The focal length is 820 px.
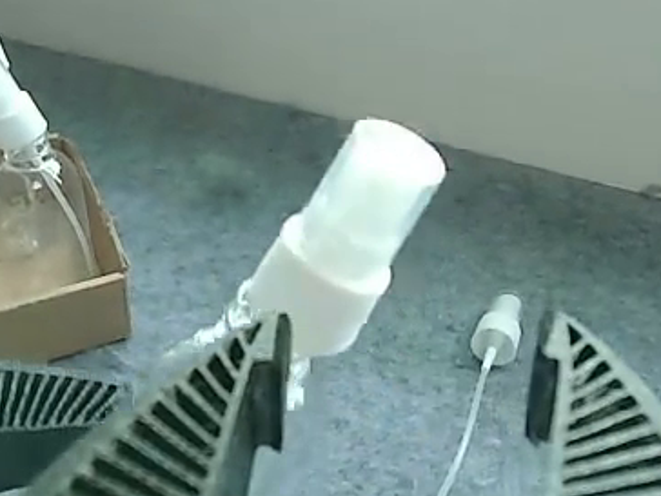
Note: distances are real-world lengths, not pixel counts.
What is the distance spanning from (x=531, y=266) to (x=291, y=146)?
194mm

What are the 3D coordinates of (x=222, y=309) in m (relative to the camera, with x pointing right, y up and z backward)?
(-0.057, -0.033, -0.441)

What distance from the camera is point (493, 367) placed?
415 mm

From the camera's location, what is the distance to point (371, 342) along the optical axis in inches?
16.79

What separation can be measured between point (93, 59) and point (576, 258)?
424 millimetres

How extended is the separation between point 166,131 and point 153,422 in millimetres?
504

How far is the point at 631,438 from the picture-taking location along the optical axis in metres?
0.096

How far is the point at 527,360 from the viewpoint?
1.379 feet

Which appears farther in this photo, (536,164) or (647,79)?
(536,164)

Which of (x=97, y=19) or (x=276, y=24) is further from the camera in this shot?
(x=97, y=19)

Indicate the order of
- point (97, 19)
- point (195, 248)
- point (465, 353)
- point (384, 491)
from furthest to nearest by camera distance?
point (97, 19)
point (195, 248)
point (465, 353)
point (384, 491)

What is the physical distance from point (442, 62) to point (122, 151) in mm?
229

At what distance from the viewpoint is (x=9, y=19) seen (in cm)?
70.1

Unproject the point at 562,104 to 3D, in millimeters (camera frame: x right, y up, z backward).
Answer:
(155, 96, -537)

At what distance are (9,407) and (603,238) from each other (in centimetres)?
39.2

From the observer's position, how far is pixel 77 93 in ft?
2.057

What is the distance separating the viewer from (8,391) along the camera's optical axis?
200 millimetres

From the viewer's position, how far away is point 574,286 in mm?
466

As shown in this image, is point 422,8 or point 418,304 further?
point 422,8

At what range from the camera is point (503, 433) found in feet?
1.256

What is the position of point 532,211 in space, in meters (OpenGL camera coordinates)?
(0.130, 0.023, -0.523)

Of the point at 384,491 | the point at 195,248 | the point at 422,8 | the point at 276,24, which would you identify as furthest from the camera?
the point at 276,24

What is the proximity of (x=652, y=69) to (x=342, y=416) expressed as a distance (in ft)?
0.964
